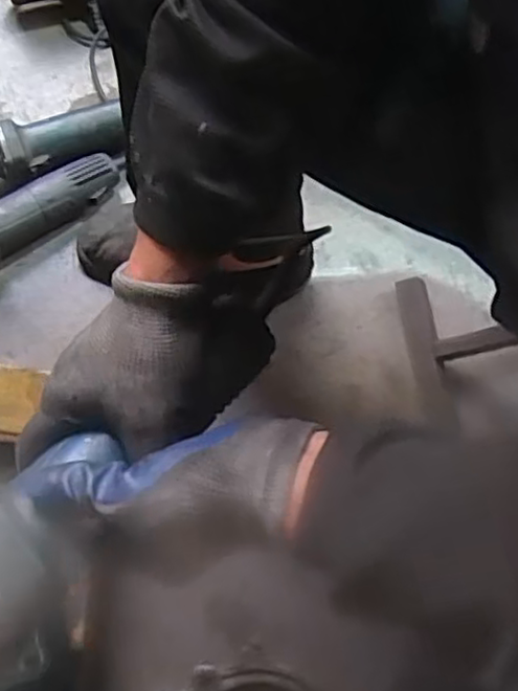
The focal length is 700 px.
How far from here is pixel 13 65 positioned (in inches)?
33.39

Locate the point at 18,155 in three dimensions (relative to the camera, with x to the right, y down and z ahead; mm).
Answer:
(-275, -216, 746)

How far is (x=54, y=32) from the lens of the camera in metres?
0.877

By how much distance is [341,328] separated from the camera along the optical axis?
80.9 cm

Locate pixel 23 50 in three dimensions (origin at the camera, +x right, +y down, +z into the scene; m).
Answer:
(-0.316, -0.395, 0.857)

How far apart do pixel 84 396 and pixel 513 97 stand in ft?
0.890

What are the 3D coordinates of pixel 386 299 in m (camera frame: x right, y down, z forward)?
(0.138, -0.058, 0.814)

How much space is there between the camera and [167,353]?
387 mm

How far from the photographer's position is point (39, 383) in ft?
2.057

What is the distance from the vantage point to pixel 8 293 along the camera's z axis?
2.452ft

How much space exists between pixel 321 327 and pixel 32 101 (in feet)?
1.517

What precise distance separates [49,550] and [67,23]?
754 mm

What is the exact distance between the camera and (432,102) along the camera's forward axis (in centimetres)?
35.2

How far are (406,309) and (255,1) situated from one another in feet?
1.745

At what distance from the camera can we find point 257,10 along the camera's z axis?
320mm

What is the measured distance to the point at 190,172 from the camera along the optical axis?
1.112ft
